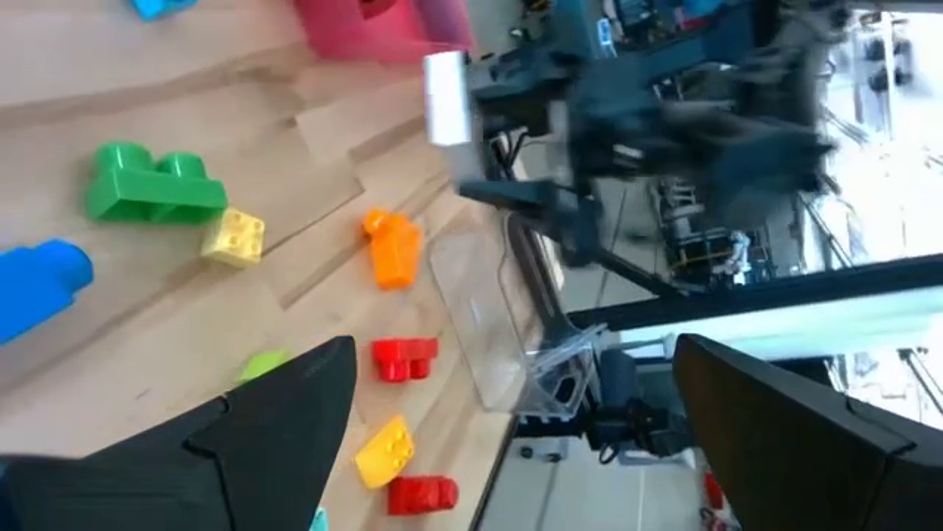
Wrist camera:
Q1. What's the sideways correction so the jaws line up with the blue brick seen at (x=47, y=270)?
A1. Left: 21cm.

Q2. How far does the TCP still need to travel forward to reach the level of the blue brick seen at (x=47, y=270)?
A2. ~11cm.

